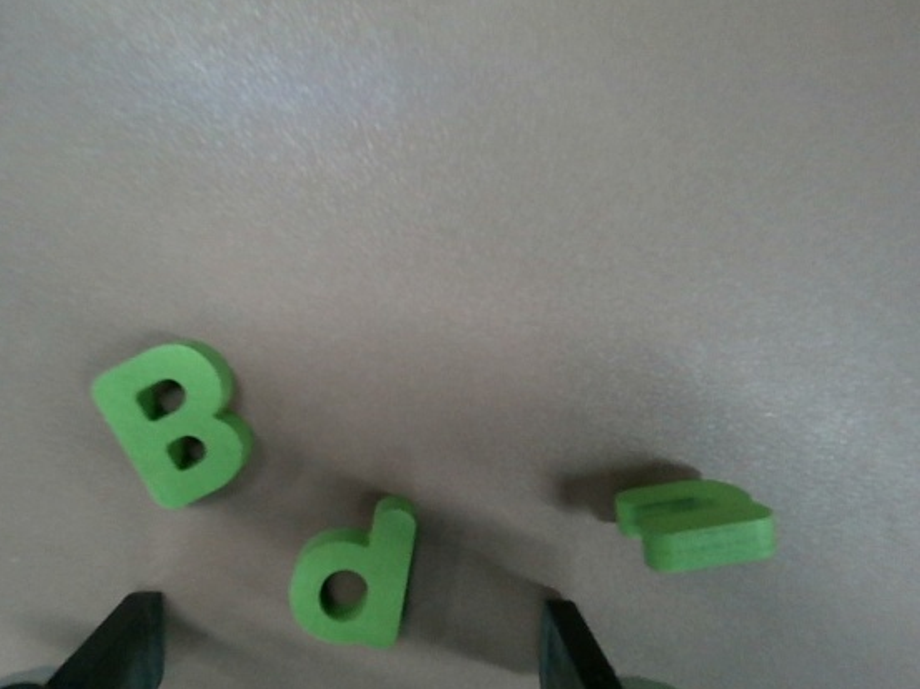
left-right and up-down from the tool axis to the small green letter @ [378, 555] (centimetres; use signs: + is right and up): (0.7, 2.9)
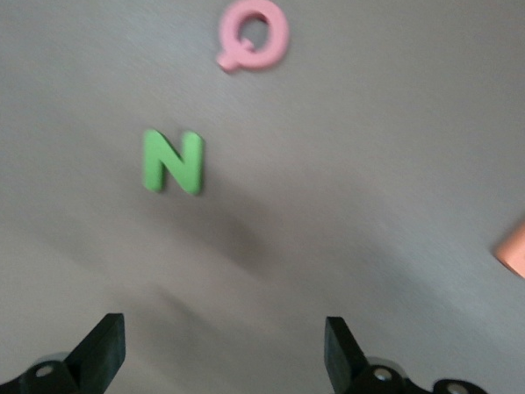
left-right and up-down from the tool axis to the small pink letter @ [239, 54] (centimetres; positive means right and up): (0.6, 13.7)
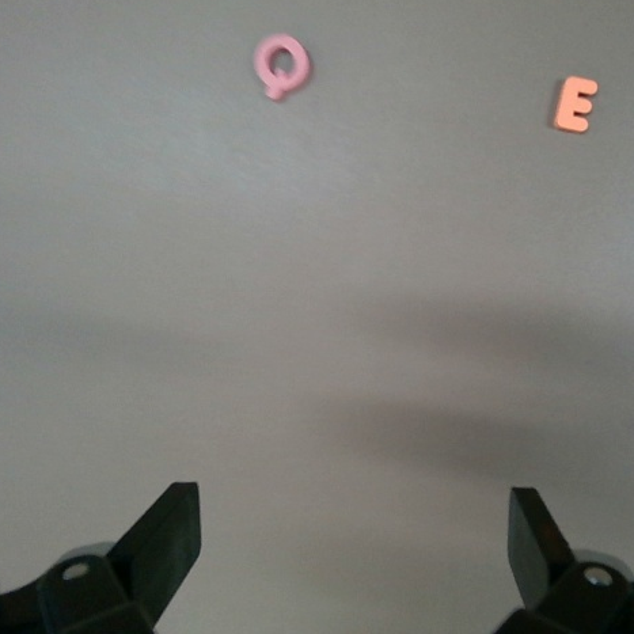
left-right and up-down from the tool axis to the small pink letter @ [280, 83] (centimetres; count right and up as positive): (-5.9, 19.3)
